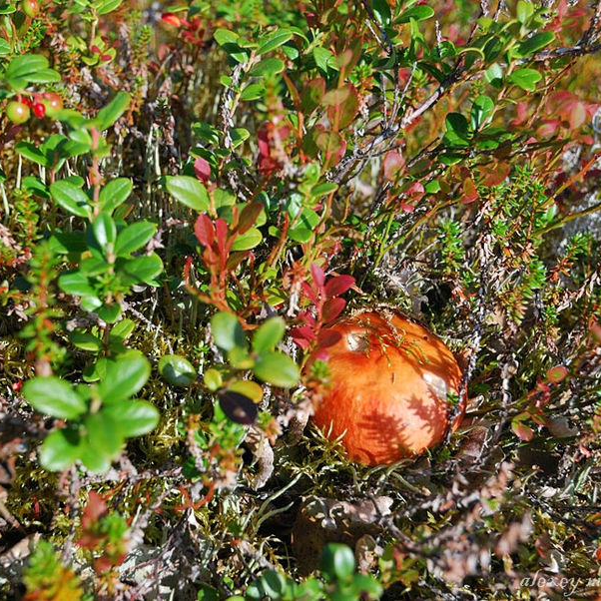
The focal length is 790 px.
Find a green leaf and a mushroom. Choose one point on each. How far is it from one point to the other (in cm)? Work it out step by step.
Green leaf: pixel (54, 397), depth: about 24.3 cm
Mushroom: pixel (387, 387), depth: about 35.1 cm
Gap in the image plane: about 12.3 cm
Depth gap = 35.1 - 24.3 = 10.8 cm
Straight-line distance = sqrt(gap in the image plane^2 + depth gap^2) = sqrt(12.3^2 + 10.8^2) = 16.4 cm
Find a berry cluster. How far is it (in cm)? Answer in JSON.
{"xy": [35, 106], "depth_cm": 33.9}
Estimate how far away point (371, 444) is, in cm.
35.6
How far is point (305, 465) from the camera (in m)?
0.36
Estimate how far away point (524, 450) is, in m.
0.39
